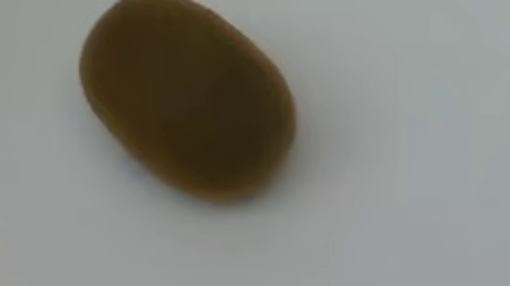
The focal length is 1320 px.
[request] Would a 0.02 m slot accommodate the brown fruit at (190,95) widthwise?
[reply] No.
